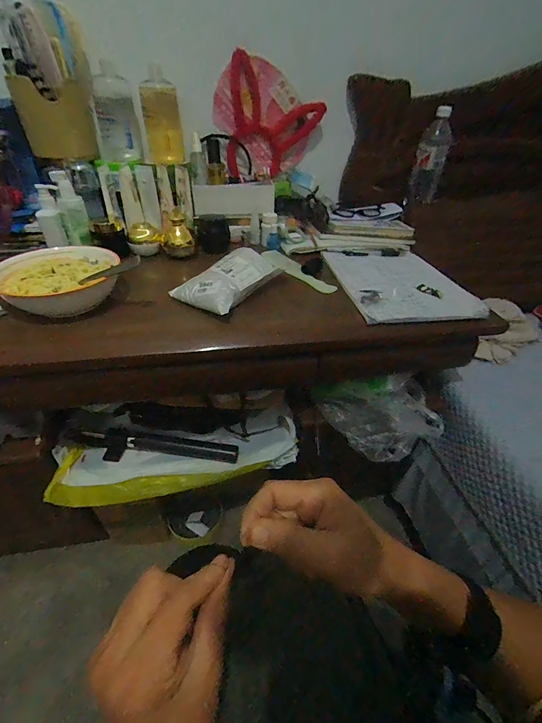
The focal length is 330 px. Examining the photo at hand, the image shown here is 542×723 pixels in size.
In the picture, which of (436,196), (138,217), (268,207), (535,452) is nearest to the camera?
(535,452)

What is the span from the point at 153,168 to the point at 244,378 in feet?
1.506

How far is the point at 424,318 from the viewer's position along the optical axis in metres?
0.537

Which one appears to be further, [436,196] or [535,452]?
[436,196]

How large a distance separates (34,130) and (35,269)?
13.21 inches

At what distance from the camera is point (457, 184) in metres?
0.763

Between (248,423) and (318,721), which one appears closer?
(318,721)

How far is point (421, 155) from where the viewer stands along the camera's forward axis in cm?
82.1

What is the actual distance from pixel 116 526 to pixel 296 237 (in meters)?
0.835

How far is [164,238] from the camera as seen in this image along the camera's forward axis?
0.671 meters

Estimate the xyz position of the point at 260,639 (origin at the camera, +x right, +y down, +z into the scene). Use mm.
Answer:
(-11, 273, 324)

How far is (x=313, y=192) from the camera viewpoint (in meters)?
0.796

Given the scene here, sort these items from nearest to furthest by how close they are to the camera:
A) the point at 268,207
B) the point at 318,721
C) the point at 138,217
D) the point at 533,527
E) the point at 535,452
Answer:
the point at 318,721 < the point at 533,527 < the point at 535,452 < the point at 138,217 < the point at 268,207

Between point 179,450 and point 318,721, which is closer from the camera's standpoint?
point 318,721

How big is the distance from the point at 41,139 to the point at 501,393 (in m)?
1.131

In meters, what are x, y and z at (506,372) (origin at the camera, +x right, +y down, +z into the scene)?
(0.559, 0.026, 0.782)

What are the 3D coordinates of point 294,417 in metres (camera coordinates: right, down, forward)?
(0.049, 0.115, 0.683)

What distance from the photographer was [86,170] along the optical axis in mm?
643

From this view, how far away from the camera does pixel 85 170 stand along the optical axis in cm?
64.3

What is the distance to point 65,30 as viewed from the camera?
22.29 inches

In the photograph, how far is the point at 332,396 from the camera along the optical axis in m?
0.646

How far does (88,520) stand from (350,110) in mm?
1167

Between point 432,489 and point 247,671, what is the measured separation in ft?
2.055
